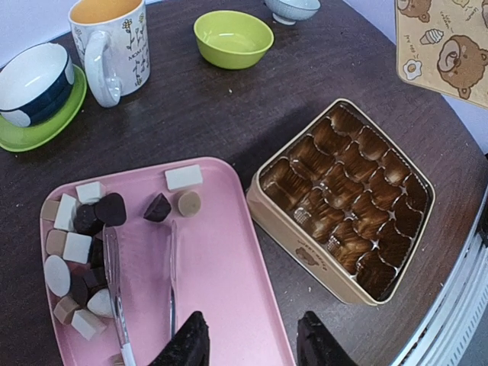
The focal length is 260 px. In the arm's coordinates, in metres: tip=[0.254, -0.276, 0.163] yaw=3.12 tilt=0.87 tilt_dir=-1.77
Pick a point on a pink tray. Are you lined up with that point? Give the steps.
Pink tray: pixel (223, 280)
Spot straight below the gripper: (219, 309)
Error right in the image ≈ 0.002 m
Error up in the image ≈ 0.029 m
Image right, in the arm's axes = (cos(yaw), sin(yaw)) = (cos(3.12), sin(3.12)) = (-1.000, 0.022)
Image up, in the arm's axes = (-sin(yaw), cos(yaw)) = (-0.022, -1.000)
Move = error right × image right + error up × image up = 0.002 × (-1.000, 0.022) + 0.029 × (-0.022, -1.000) = (-0.003, -0.029) m
New position = tip + move = (0.254, -0.276) + (-0.003, -0.029) = (0.251, -0.305) m
Length of the move = √((-0.003)² + (-0.029)²) = 0.029 m
Lined up (within 0.02 m)? 0.029 ≥ 0.02, so no
